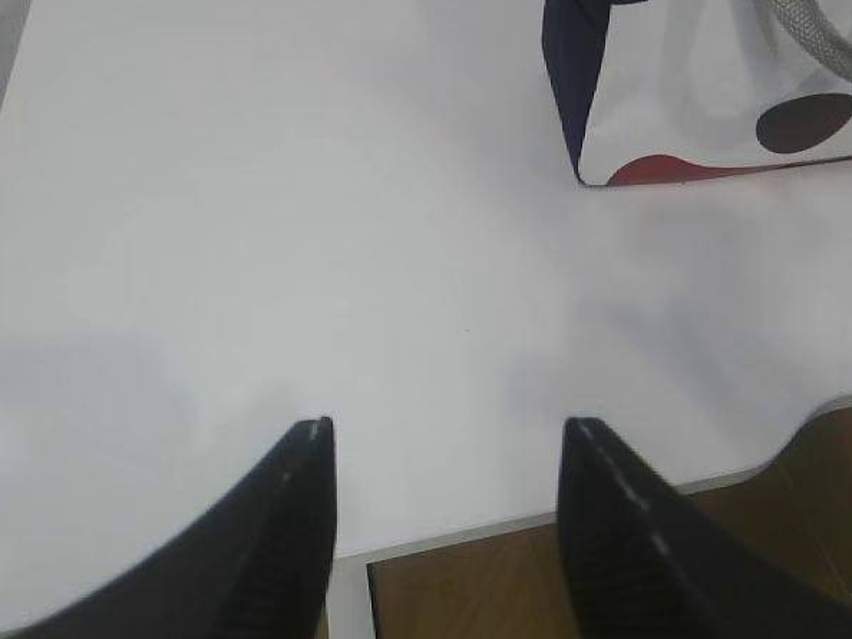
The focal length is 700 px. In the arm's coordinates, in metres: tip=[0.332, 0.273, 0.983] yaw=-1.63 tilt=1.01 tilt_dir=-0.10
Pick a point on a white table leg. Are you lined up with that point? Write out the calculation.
White table leg: at (350, 618)
Spot straight below the gripper: below the image
Error right in the image ≈ -0.029 m
Error up in the image ≈ 0.026 m
Image right, in the arm's axes = (cos(yaw), sin(yaw)) = (cos(-1.63), sin(-1.63)) = (-0.059, -0.998)
Image up, in the arm's axes = (-sin(yaw), cos(yaw)) = (0.998, -0.059)
Move = error right × image right + error up × image up = -0.029 × (-0.059, -0.998) + 0.026 × (0.998, -0.059) = (0.028, 0.027) m
Goal = tip + move = (0.332, 0.273) + (0.028, 0.027) = (0.360, 0.300) m
Distance to move = √(0.028² + 0.027²) = 0.039 m
Lined up (within 0.02 m)? 0.039 ≥ 0.02, so no
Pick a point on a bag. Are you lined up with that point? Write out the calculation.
Bag: at (694, 70)
Spot straight below the gripper: below the image
Error right in the image ≈ 0.126 m
Error up in the image ≈ 0.247 m
Image right, in the arm's axes = (cos(yaw), sin(yaw)) = (cos(-1.63), sin(-1.63)) = (-0.059, -0.998)
Image up, in the arm's axes = (-sin(yaw), cos(yaw)) = (0.998, -0.059)
Move = error right × image right + error up × image up = 0.126 × (-0.059, -0.998) + 0.247 × (0.998, -0.059) = (0.239, -0.140) m
Goal = tip + move = (0.332, 0.273) + (0.239, -0.140) = (0.571, 0.133) m
Distance to move = √(0.239² + (-0.140)²) = 0.277 m
Lined up (within 0.02 m)? 0.277 ≥ 0.02, so no
